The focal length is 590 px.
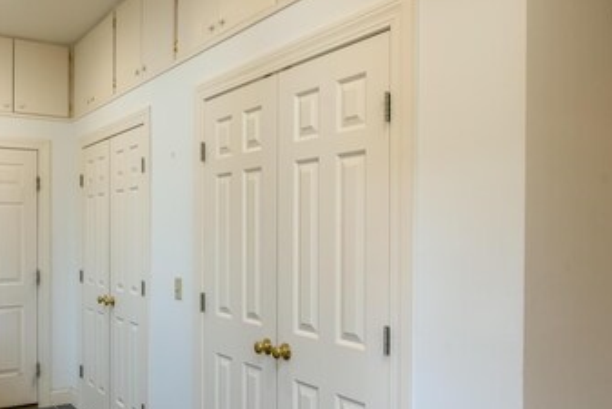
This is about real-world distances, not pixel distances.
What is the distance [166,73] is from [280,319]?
63.1 inches

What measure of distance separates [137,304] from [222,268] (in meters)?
1.07

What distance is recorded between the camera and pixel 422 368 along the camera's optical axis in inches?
71.5

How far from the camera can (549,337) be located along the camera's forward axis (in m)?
1.66

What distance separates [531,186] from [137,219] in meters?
2.46

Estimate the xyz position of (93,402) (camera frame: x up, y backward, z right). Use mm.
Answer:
(-1453, -4097, -1555)

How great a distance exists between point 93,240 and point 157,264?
1.16 m

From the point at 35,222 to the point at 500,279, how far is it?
3800mm

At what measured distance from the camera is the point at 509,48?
64.9 inches

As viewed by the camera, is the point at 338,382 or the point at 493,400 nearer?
the point at 493,400

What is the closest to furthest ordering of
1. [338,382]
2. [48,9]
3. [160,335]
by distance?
1. [338,382]
2. [160,335]
3. [48,9]

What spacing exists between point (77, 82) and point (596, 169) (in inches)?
150

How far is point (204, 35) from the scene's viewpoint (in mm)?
2864

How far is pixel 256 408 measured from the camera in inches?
97.1

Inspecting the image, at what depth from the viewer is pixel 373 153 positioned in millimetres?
1972

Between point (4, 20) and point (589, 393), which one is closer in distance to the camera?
point (589, 393)

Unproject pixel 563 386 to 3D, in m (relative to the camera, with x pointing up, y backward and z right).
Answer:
(-0.49, -1.71, 0.68)

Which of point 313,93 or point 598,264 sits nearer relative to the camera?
point 598,264

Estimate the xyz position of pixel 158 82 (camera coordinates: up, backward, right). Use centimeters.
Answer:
(68, -328, -83)

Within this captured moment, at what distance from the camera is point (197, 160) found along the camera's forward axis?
113 inches

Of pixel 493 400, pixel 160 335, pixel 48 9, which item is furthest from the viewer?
pixel 48 9

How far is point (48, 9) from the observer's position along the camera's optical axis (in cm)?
384

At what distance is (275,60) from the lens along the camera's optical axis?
7.82 feet
